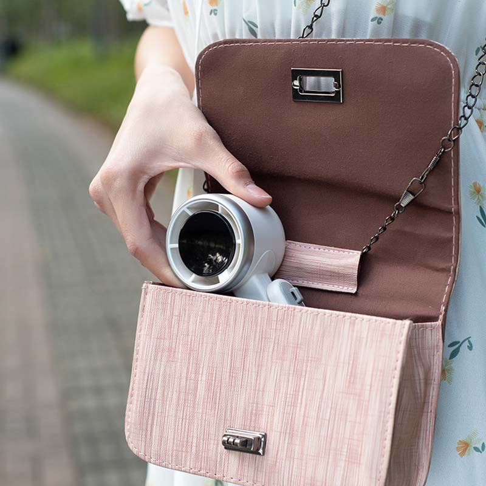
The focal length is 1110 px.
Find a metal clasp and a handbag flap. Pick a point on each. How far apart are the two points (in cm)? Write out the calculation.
Metal clasp: at (318, 77), depth: about 69.2 cm
Handbag flap: at (349, 158), depth: about 69.6 cm
Offset in the image plane: about 5.4 cm
Depth offset = 69.6 - 69.2 = 0.4 cm
Straight-line distance = sqrt(offset in the image plane^2 + depth offset^2) = sqrt(5.4^2 + 0.4^2) = 5.4 cm
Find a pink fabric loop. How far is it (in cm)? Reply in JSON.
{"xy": [320, 267], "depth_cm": 70.8}
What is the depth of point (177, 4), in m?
0.806
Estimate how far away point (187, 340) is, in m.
0.687
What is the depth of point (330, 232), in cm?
71.8
